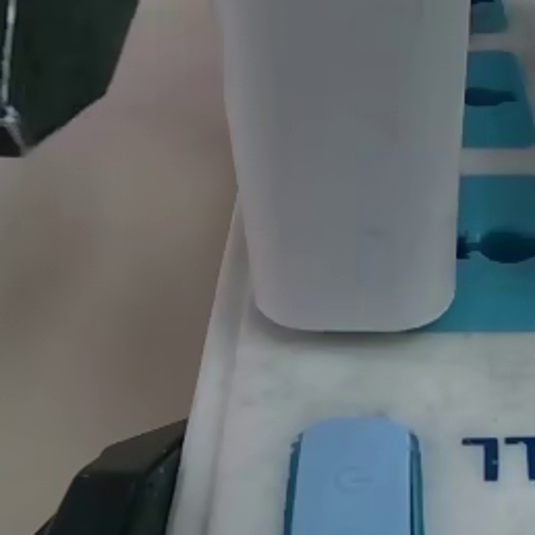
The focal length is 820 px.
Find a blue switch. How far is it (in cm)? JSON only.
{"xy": [355, 502], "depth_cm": 7.5}
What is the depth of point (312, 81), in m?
0.075
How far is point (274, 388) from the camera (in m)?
0.090
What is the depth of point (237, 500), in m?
0.080
